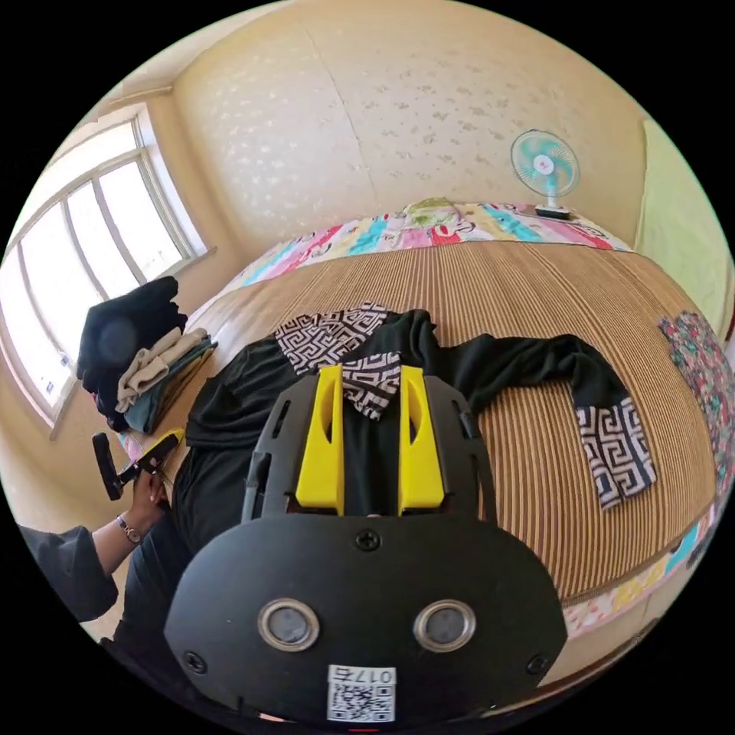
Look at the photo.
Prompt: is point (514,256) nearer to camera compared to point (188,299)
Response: Yes.

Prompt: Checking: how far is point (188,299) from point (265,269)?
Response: 0.86 metres.

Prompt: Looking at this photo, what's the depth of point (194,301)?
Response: 1.36 metres.

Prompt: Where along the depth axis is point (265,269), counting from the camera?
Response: 1.10 metres.

